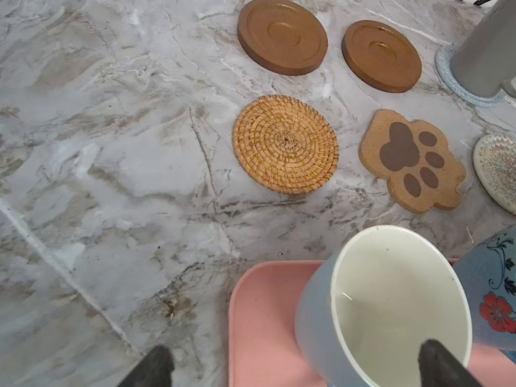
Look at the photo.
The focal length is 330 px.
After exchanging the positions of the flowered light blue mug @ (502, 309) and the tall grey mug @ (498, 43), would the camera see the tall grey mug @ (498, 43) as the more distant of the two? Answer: No
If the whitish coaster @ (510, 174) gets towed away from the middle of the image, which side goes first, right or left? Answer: Right
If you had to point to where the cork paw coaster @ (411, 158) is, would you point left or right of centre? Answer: Right
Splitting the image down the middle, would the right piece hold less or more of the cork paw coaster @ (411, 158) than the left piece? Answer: More
